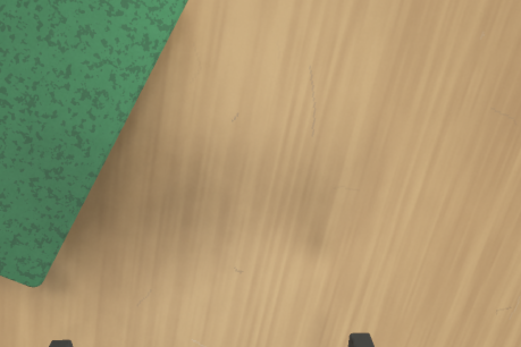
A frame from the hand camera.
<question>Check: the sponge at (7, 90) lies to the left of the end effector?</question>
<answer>yes</answer>
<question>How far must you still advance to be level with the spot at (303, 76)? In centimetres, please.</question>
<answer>5 centimetres ahead.</answer>
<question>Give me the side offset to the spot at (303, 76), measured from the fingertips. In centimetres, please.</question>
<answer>It's 4 centimetres to the right.</answer>
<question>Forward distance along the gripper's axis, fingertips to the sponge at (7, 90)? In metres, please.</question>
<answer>Close to 0.01 metres.</answer>
